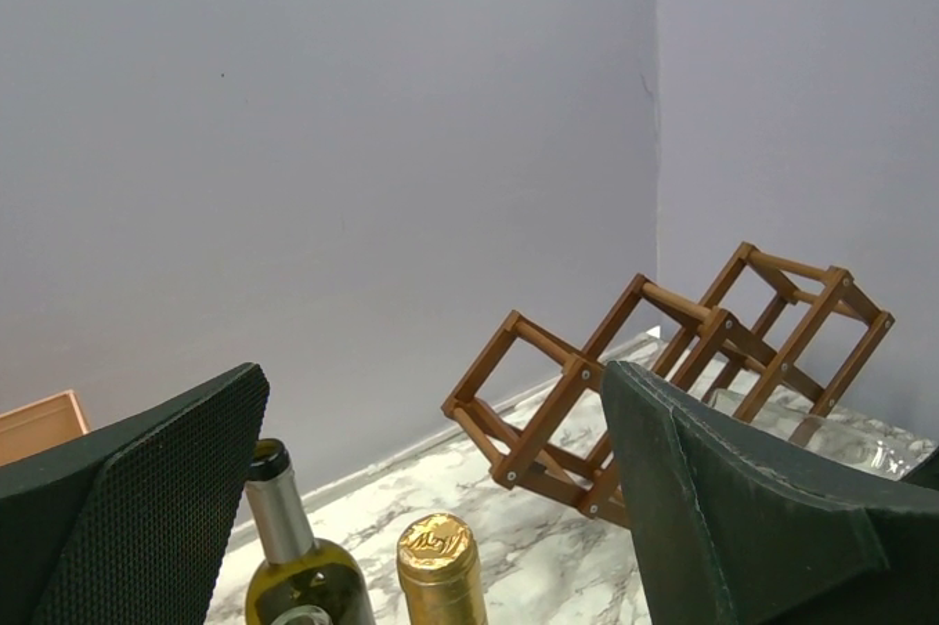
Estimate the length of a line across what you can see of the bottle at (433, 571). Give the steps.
Real size ~ 2.9 cm
Edge pixels: (399, 576), (480, 566)
Size in pixels = sqrt((480 - 399)**2 + (576 - 566)**2) = 82 px
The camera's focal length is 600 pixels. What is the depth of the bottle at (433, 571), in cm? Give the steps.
Depth = focal length * real size / size in pixels = 600 * 2.9 / 82 = 21.2 cm
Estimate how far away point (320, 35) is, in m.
0.606
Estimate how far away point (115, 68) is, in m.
0.518
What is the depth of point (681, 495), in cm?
10.2
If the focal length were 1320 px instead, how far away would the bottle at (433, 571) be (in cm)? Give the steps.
Depth = focal length * real size / size in pixels = 1320 * 2.9 / 82 = 46.7 cm
